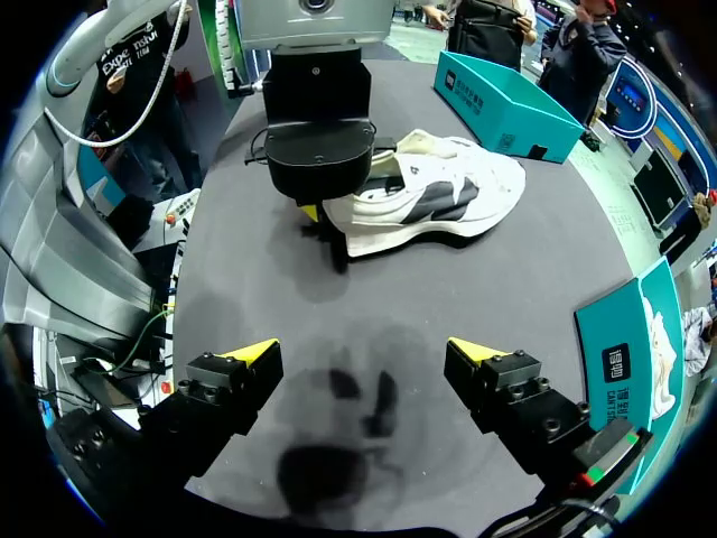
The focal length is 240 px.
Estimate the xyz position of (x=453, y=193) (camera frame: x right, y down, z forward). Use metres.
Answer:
(0.107, -0.077, 0.262)

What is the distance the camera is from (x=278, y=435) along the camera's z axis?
0.206 m

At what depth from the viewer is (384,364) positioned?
253mm

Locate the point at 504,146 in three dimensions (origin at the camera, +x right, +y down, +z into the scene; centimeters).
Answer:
(31.1, -24.5, 41.4)

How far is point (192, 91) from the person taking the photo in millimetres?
2482

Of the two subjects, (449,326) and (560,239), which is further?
(560,239)

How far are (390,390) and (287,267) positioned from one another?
7.99 inches

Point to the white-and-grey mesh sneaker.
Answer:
(438, 201)

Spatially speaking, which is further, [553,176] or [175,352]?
[553,176]

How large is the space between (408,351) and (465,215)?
18.1 cm

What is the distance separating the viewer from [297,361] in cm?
25.2

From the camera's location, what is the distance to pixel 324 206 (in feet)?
0.814

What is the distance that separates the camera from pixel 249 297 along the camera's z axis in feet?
0.938

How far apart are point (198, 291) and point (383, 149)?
1.019 ft

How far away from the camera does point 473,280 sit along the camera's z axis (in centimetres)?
30.1

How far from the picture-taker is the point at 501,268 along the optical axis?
310 mm

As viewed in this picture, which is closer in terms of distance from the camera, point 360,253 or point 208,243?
point 360,253

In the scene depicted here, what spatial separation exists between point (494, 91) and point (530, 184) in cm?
21.2
